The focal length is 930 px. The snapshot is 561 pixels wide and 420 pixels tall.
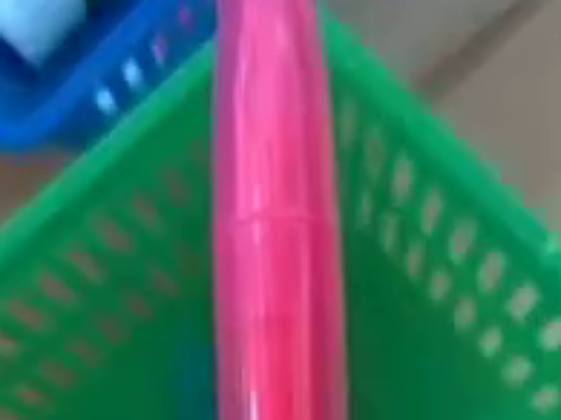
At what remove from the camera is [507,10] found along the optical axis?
21.2 cm

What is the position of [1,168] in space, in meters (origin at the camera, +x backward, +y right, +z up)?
(-0.218, -0.067, 0.010)

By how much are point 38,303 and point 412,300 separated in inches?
2.85

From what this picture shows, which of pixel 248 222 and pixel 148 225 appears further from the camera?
pixel 148 225

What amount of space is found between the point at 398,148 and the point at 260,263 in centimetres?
7.6

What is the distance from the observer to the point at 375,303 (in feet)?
0.629

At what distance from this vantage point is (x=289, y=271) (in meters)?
0.079

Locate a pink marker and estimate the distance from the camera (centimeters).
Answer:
[271, 369], 7.6 centimeters

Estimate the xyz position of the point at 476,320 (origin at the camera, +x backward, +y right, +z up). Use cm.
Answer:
(-17.2, 3.5, -2.0)

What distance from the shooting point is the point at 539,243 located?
0.139 meters

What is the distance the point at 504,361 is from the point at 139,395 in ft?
0.246

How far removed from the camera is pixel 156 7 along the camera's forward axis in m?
0.159

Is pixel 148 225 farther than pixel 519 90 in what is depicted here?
No

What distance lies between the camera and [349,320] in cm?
19.3

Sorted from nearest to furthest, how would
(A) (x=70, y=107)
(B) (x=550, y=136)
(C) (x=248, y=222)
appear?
(C) (x=248, y=222) < (A) (x=70, y=107) < (B) (x=550, y=136)

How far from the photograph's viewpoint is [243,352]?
0.256 feet

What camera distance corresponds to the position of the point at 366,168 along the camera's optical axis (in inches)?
6.56

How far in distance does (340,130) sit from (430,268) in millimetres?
31
